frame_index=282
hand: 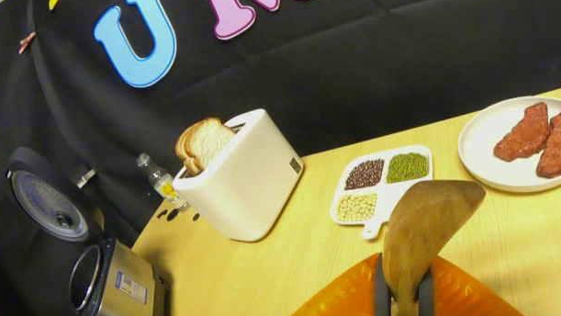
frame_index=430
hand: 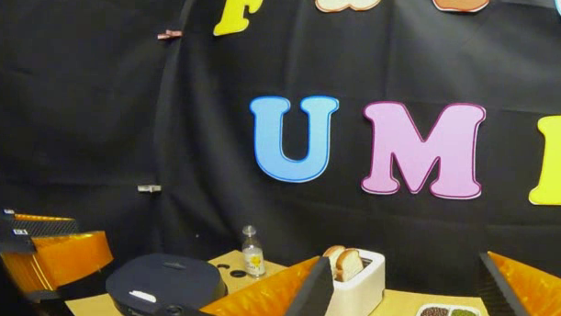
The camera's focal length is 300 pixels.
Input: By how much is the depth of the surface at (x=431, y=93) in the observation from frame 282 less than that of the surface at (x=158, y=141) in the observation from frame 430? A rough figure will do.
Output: 64 centimeters
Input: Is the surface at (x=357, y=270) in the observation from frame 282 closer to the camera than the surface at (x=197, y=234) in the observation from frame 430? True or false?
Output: True
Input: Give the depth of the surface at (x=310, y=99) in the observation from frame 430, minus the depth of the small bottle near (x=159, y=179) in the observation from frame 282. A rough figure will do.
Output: 19 centimeters
